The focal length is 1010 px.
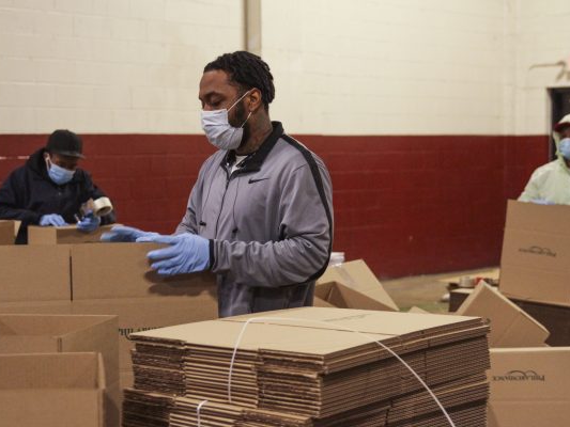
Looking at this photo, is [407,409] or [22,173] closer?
[407,409]

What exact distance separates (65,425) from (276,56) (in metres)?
6.41

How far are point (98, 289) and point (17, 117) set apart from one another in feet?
13.3

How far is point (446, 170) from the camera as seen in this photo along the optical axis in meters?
10.3

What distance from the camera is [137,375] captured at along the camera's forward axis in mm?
2441

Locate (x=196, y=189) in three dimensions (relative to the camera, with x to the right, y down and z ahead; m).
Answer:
(-0.28, -0.08, 3.22)

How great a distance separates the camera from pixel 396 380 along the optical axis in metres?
2.30

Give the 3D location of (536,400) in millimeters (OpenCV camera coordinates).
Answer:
(898, 671, 3578)

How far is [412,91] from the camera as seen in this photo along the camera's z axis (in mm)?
9836

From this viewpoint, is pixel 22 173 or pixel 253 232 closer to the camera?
pixel 253 232

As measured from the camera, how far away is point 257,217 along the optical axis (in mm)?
2900

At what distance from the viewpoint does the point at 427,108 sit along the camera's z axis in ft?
32.8

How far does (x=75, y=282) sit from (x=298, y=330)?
0.95 meters

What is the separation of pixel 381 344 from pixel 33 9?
17.1ft

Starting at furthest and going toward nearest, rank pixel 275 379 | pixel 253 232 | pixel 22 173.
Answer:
pixel 22 173, pixel 253 232, pixel 275 379

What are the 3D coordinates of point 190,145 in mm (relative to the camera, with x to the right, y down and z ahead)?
(-737, -532, 7922)

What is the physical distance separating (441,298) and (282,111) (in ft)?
7.05

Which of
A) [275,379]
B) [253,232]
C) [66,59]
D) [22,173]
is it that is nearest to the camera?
[275,379]

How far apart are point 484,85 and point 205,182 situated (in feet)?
26.2

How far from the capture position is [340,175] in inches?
363

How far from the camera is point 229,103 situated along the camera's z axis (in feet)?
9.89

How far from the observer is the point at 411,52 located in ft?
32.1
